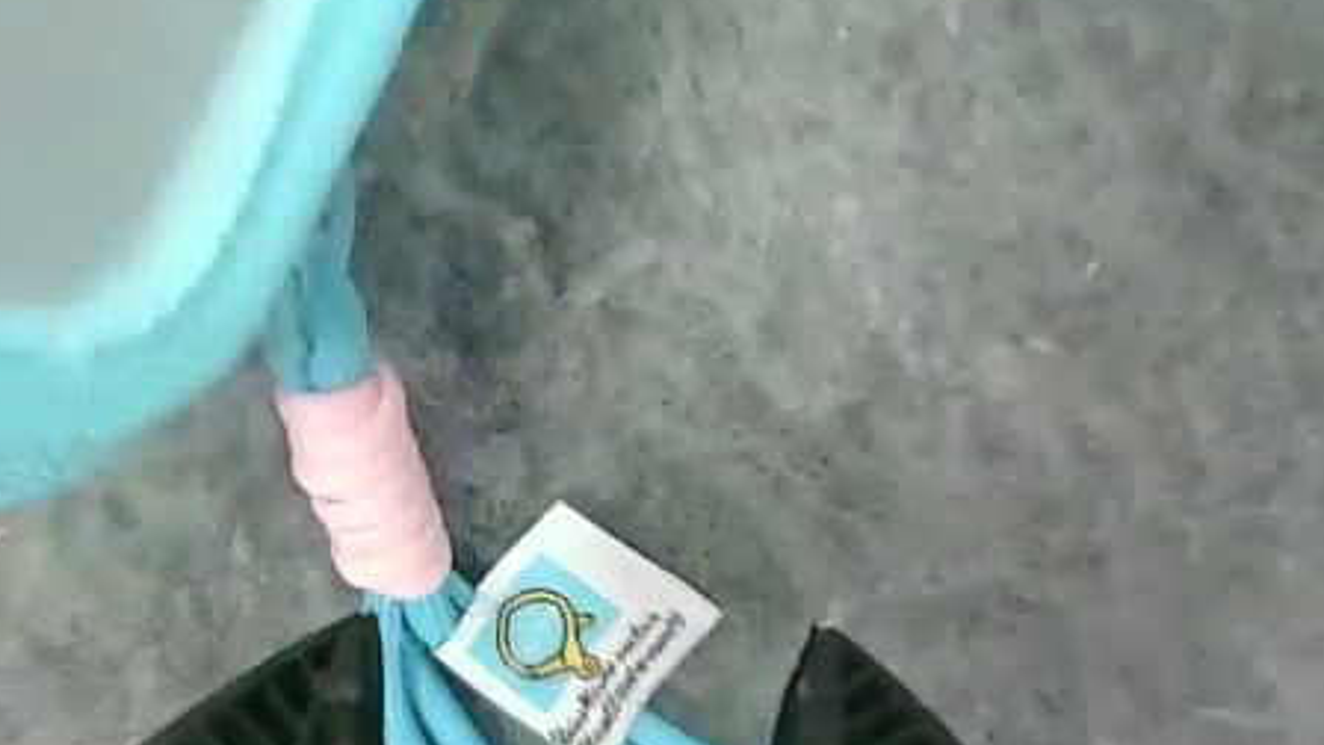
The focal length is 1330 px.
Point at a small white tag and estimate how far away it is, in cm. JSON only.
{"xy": [574, 631], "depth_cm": 18.7}
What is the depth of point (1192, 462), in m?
0.195
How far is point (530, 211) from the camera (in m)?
0.183
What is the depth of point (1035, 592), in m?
0.196
